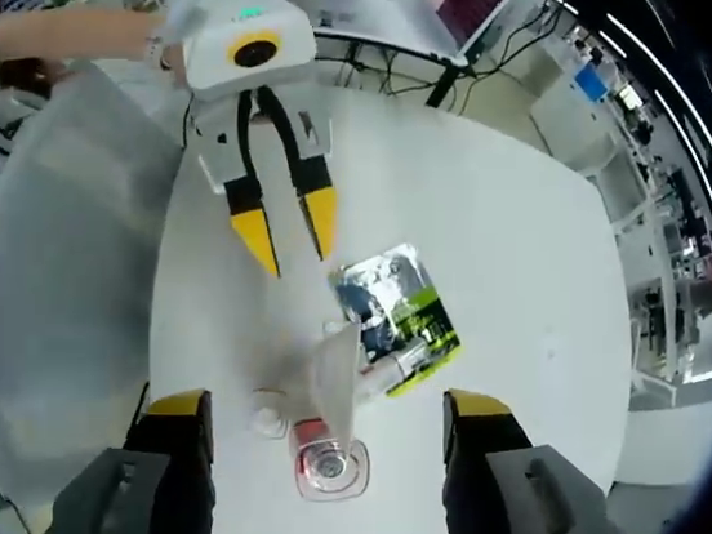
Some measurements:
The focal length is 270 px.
depth from camera for the point at column 494, row 359
(A) 34.0 cm
(B) 15.1 cm
(C) 22.7 cm
(D) 50.9 cm
-> (A) 34.0 cm
What is the distance between the camera and the point at column 512, row 258?
(A) 84.4 cm
(B) 177.1 cm
(C) 40.3 cm
-> (C) 40.3 cm
Depth to the point at column 110, row 250, please.
(A) 10.7 cm
(B) 23.8 cm
(C) 16.0 cm
-> (B) 23.8 cm
What's the camera's distance to the point at column 173, row 366?
(A) 23.3 cm
(B) 32.7 cm
-> (A) 23.3 cm
is the point at column 488, row 81 nearer to camera compared to the point at column 542, row 284
(A) Yes
(B) No
-> (B) No
